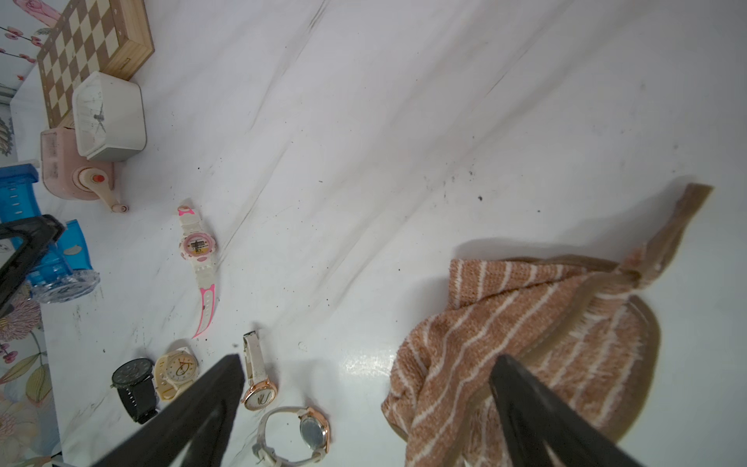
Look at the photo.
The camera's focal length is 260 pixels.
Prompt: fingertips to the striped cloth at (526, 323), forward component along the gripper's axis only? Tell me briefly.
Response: Still 5.0 centimetres.

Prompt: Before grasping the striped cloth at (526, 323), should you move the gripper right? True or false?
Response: True

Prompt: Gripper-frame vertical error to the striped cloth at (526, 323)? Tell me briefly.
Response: It's 2.9 centimetres down in the gripper's frame.

